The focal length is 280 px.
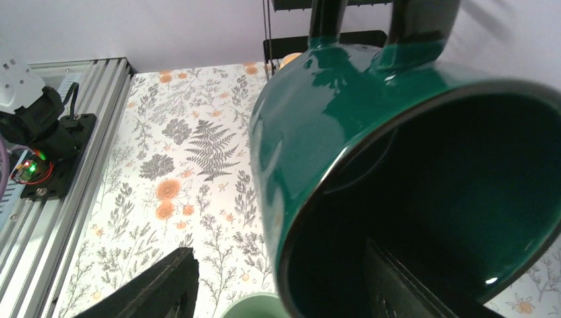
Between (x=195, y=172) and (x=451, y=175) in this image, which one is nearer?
(x=451, y=175)

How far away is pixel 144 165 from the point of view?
20.43 inches

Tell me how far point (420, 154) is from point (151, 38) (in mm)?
746

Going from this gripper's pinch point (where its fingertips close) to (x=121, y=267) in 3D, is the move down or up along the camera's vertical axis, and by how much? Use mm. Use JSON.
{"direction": "down", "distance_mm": 120}

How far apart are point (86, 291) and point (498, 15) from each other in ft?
2.504

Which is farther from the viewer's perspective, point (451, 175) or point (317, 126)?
point (451, 175)

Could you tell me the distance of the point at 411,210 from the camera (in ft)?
0.407

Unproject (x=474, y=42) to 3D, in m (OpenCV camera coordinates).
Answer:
(0.359, -0.221, 0.525)

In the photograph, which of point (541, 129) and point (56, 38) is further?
point (56, 38)

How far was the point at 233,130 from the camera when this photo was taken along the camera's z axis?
22.24 inches

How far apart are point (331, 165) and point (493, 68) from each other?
0.581m

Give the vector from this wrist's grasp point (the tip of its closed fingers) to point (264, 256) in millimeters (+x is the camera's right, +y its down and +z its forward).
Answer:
(-27, 104, 317)

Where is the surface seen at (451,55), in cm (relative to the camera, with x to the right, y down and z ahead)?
(35.5, -22.1, 58.8)

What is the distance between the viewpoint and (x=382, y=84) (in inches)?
2.68

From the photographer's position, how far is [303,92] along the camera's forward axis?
0.288ft

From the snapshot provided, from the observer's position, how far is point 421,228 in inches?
4.68

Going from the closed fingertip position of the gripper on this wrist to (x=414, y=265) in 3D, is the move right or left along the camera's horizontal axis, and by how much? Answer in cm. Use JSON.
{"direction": "right", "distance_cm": 3.2}

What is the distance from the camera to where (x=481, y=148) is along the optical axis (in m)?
0.098

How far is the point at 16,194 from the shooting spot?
0.484 metres

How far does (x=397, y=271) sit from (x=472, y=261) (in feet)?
0.167

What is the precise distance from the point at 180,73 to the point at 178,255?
68.6cm

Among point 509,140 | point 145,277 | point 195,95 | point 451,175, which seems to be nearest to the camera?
point 145,277

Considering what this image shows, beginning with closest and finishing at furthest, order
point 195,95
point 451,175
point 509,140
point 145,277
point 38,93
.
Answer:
1. point 145,277
2. point 509,140
3. point 451,175
4. point 38,93
5. point 195,95

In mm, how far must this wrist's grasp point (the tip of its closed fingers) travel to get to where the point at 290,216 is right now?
39

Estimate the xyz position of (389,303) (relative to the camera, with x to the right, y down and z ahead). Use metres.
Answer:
(0.028, 0.036, 0.073)

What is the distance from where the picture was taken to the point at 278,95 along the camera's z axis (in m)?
0.100

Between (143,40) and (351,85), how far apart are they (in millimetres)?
768
